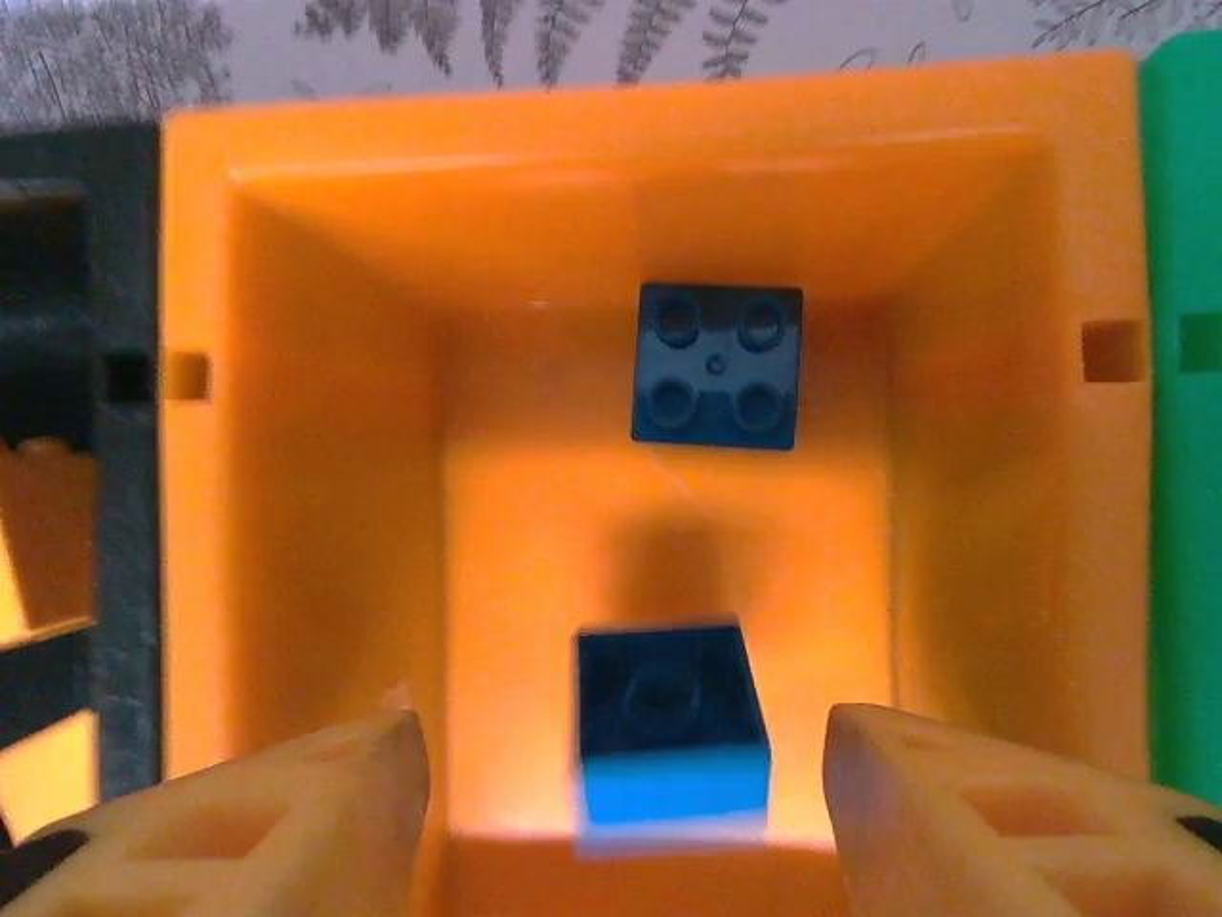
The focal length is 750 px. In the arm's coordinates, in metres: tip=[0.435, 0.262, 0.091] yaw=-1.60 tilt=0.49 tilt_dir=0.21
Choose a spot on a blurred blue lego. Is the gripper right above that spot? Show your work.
Blurred blue lego: pixel (673, 734)
Spot straight below the gripper: (648, 678)
Error right in the picture ≈ 0.004 m
Error up in the picture ≈ -0.007 m
Picture right, in the arm's axes = (cos(yaw), sin(yaw)) = (cos(-1.60), sin(-1.60)) = (-0.029, -1.000)
Picture up, in the arm's axes = (-sin(yaw), cos(yaw)) = (1.000, -0.029)
Move = error right * picture right + error up * picture up = 0.004 * (-0.029, -1.000) + (-0.007) * (1.000, -0.029) = (-0.007, -0.004) m
New position = tip + move = (0.435, 0.262) + (-0.007, -0.004) = (0.428, 0.258) m
Distance to move = sqrt((-0.007)^2 + (-0.004)^2) = 0.008 m
Lined up (within 0.02 m)? 0.008 < 0.02, so yes
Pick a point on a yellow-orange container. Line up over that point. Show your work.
Yellow-orange container: pixel (308, 383)
Spot straight below the gripper: (648, 678)
Error right in the picture ≈ -0.049 m
Error up in the picture ≈ 0.049 m
Picture right, in the arm's axes = (cos(yaw), sin(yaw)) = (cos(-1.60), sin(-1.60)) = (-0.029, -1.000)
Picture up, in the arm's axes = (-sin(yaw), cos(yaw)) = (1.000, -0.029)
Move = error right * picture right + error up * picture up = -0.049 * (-0.029, -1.000) + 0.049 * (1.000, -0.029) = (0.050, 0.048) m
New position = tip + move = (0.435, 0.262) + (0.050, 0.048) = (0.485, 0.310) m
Distance to move = sqrt(0.050^2 + 0.048^2) = 0.069 m
Lined up to begin with (within 0.02 m)? 0.069 >= 0.02, so no
